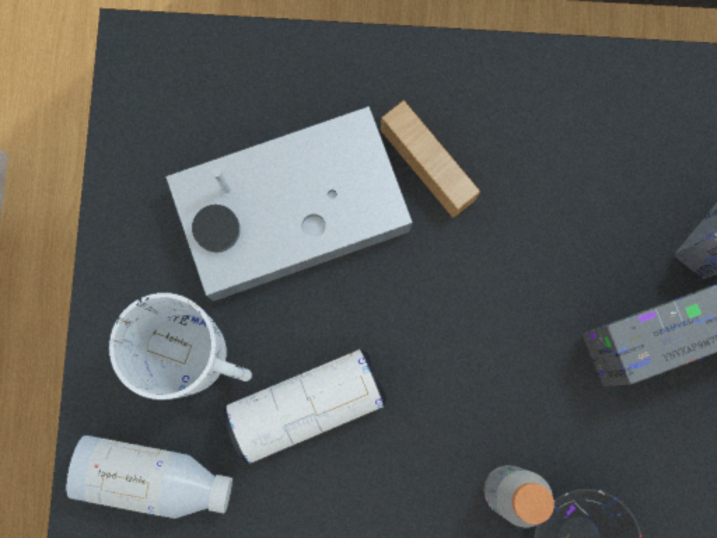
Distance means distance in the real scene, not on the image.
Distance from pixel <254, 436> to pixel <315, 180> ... 0.227 meters
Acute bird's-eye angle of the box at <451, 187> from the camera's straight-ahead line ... 42 degrees
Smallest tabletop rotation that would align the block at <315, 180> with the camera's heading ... 67 degrees
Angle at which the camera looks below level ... 82 degrees
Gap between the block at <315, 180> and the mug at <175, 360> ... 0.013 meters
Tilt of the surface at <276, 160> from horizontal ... 0 degrees
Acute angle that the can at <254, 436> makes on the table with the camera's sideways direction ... 23 degrees
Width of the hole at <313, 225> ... 0.021 meters
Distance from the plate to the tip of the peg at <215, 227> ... 0.011 meters
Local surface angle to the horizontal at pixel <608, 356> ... 90 degrees
